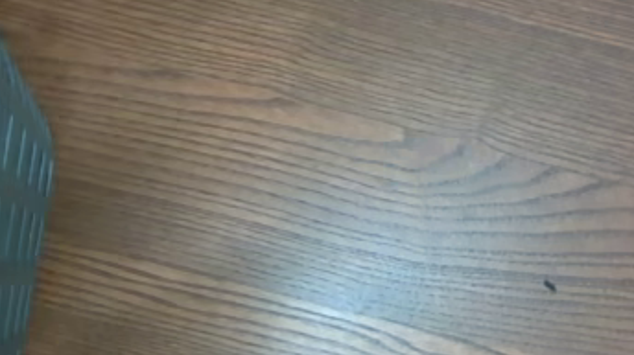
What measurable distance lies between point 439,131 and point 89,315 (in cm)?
25.0

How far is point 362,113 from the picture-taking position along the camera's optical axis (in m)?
0.396

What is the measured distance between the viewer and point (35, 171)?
0.967ft

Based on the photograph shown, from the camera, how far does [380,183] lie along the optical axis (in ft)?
1.279

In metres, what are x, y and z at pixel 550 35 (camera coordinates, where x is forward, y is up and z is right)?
(0.424, 0.091, 0.150)

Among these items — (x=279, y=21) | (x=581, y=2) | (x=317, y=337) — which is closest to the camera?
(x=317, y=337)

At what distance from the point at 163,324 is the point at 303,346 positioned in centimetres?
8.8

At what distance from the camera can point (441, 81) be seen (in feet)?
1.337

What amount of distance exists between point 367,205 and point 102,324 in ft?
0.596

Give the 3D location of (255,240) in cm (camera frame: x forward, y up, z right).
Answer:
(37.2, -3.9, -3.9)

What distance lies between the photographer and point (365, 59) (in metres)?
0.403

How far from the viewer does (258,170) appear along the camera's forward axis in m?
0.380

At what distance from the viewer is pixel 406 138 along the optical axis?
0.397 m

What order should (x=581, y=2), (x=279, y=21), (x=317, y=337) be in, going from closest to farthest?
(x=317, y=337), (x=279, y=21), (x=581, y=2)

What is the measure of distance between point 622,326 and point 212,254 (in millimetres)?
262

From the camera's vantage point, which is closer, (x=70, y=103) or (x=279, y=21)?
(x=70, y=103)

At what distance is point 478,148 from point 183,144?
0.189 m

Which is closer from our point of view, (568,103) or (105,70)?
(105,70)

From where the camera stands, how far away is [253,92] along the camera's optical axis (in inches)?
15.28

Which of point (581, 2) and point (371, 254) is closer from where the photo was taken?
point (371, 254)

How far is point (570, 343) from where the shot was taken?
15.33 inches

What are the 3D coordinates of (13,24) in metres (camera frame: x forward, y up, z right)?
(0.374, 0.099, -0.195)
